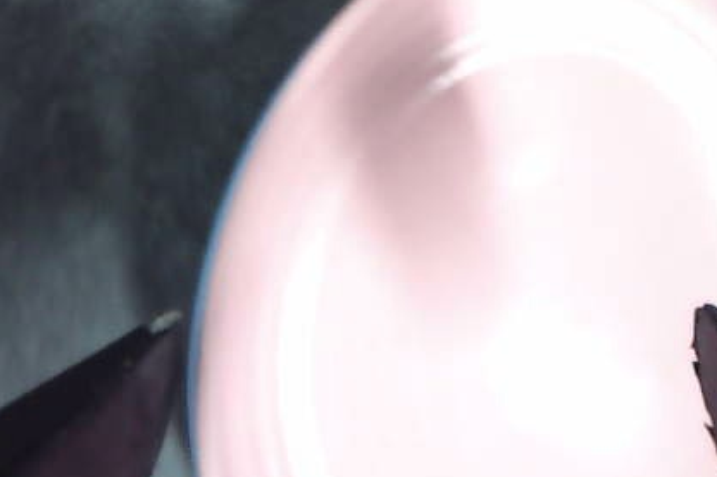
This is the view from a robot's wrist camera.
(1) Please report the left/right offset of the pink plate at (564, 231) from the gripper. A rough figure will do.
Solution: right 0.03 m
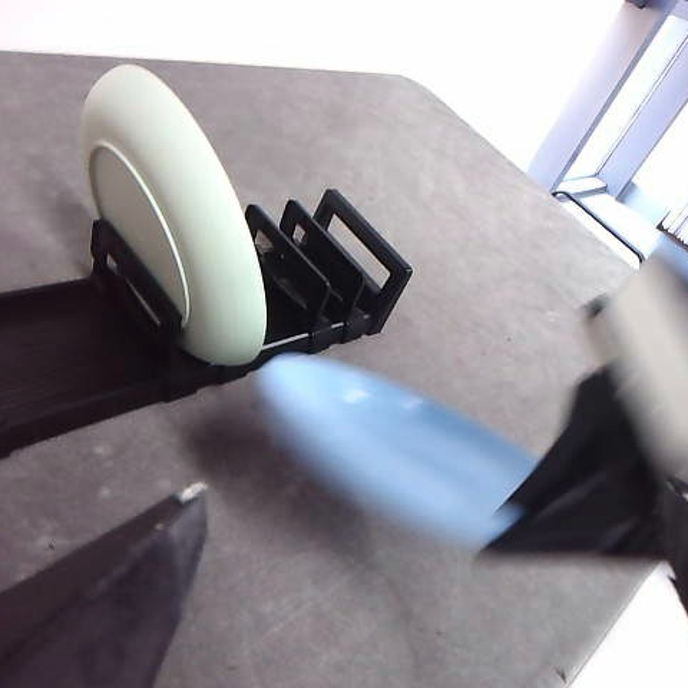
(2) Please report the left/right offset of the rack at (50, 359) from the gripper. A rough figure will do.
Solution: left 0.26 m
